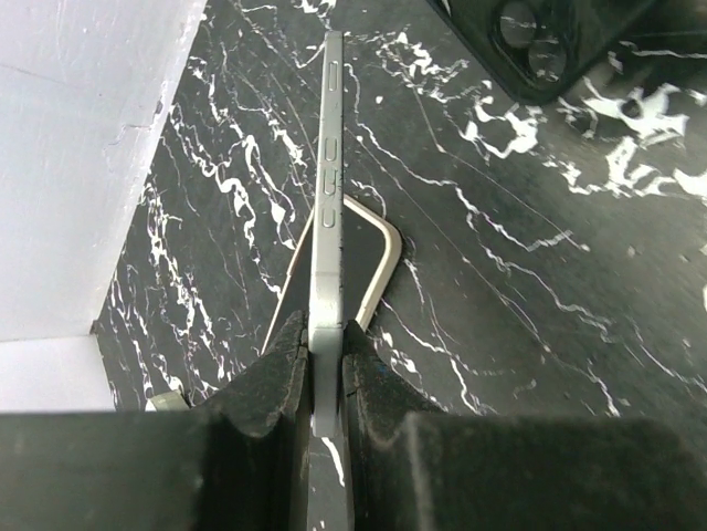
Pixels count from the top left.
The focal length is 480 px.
**Does the camera see the spot at [236, 22] from a shorter distance than the spot at [177, 31]? Return a boolean.**
True

**Guess how far the spot at [472, 132] is from the lens. Measure in inches. A rough figure will do. Say it as you would aloud.**
Ten inches

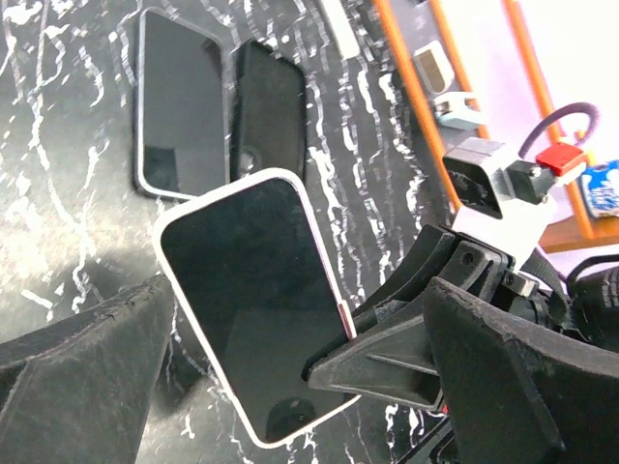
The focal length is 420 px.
**Does the camera see the spot at [583, 250] from a shorter distance than the spot at [242, 149]? Return a boolean.**
False

**Guess how far the spot at [271, 372] is from the lens. Measure in inches. A rough figure will do. Say it as you would aloud.**
Nine inches

